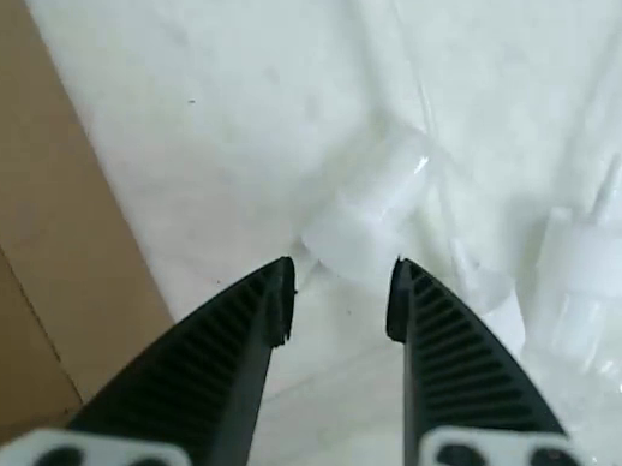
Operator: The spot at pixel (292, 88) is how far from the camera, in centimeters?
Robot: 14.7 cm
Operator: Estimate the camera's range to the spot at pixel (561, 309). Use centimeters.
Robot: 14.4 cm
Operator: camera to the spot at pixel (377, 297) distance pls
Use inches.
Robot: 6.3 in
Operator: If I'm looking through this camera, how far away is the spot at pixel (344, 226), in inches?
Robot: 5.8 in
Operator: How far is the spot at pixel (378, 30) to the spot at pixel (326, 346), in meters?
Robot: 0.092 m
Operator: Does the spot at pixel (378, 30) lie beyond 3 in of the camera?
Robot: yes
